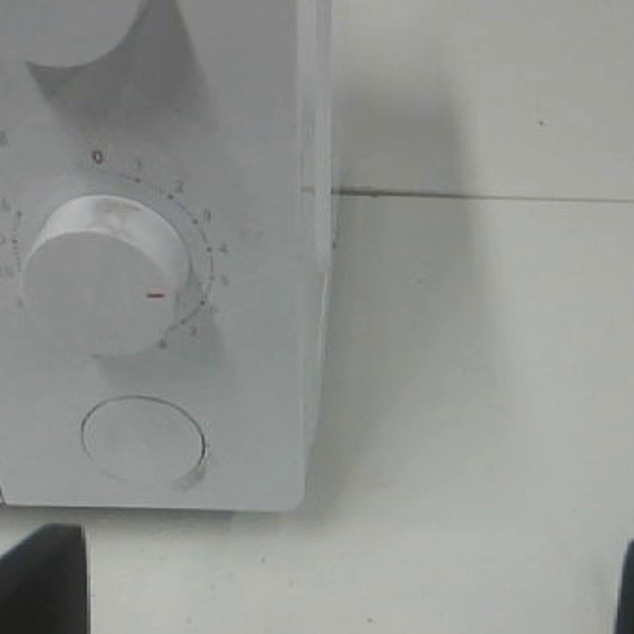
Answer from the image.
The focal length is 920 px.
### Which direction must the microwave near (x=52, y=159) be moved, horizontally, to be centred in the photograph?
Right.

### Can you confirm whether the round button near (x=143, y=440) is to the right of the gripper? Write 1 for yes and 0 for no.
0

### If someone slid the round button over to the microwave near (x=52, y=159), would it travel up or down in the frame?
Up.

